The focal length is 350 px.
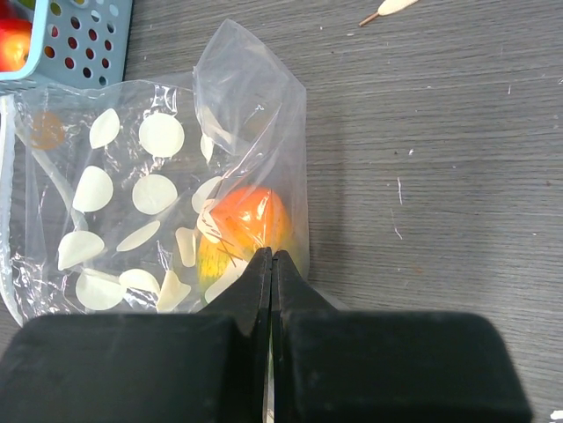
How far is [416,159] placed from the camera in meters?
0.214

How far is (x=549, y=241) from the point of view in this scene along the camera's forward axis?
18.8 centimetres

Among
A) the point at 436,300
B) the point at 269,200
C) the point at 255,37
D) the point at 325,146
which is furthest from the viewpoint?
the point at 255,37

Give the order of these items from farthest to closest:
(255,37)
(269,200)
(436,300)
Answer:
(255,37) > (436,300) > (269,200)

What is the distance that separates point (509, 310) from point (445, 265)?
40mm

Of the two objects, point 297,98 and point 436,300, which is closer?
point 436,300

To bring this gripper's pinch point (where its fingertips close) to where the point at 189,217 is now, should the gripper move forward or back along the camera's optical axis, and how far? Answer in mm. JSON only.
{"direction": "forward", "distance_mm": 77}

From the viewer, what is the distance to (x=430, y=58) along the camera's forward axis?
214mm

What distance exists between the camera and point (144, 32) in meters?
0.294

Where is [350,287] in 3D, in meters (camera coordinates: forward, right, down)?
(0.223, 0.048, 0.046)

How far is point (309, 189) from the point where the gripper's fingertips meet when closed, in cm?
9.7

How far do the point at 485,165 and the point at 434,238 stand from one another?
5.1 cm

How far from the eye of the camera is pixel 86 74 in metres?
0.261

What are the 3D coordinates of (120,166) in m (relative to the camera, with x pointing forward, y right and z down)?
(0.243, -0.110, -0.034)

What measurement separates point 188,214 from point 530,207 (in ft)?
0.666

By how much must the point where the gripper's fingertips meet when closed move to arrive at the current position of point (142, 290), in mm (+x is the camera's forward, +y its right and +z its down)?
(60, -79, 28)

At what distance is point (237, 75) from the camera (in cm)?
23.6

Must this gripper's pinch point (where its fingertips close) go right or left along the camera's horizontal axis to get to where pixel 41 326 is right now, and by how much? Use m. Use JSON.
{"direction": "left", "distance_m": 0.021}

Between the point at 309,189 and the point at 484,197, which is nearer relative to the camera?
the point at 484,197

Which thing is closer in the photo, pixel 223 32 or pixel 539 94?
pixel 539 94

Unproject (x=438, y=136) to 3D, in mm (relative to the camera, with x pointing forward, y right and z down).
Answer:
(210, 99, -48)

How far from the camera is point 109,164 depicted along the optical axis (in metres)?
0.244

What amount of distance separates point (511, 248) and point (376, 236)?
7.5 centimetres

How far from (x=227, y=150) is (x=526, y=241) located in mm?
184

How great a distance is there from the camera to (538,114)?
0.193 metres

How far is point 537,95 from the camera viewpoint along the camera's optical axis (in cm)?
19.4

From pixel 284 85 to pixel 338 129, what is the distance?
0.047 m
